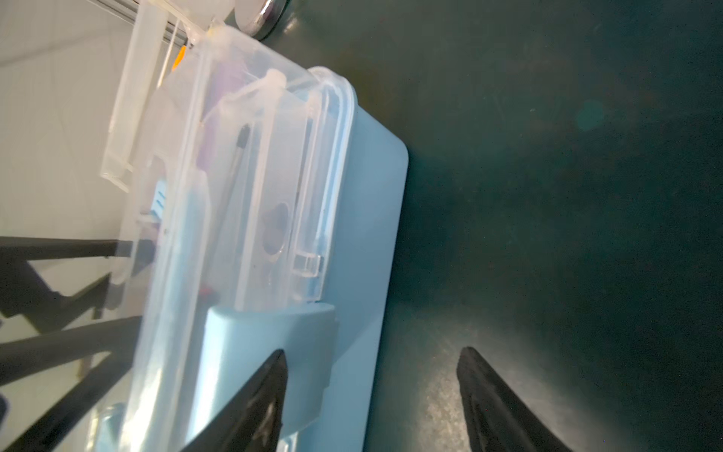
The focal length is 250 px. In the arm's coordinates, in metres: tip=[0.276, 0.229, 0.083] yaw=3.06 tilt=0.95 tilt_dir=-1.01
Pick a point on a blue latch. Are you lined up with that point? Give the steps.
Blue latch: pixel (269, 336)
Going straight down, the gripper lands at: (444, 340)
Gap right in the image ≈ -0.027 m
Gap up in the image ≈ 0.010 m
Image right, in the arm's axes = (cos(yaw), sin(yaw)) = (cos(3.06), sin(3.06)) = (-0.997, 0.082)
Image up, in the arm's axes = (-sin(yaw), cos(yaw)) = (-0.082, -0.997)
Move = gap right × image right + gap up × image up = -0.027 × (-0.997, 0.082) + 0.010 × (-0.082, -0.997) = (0.026, -0.012) m
New position = tip + move = (0.276, 0.229) + (0.026, -0.012) = (0.302, 0.217) m
Length of the move = √(0.026² + (-0.012)²) = 0.029 m
Lined up (within 0.02 m)? 0.029 ≥ 0.02, so no
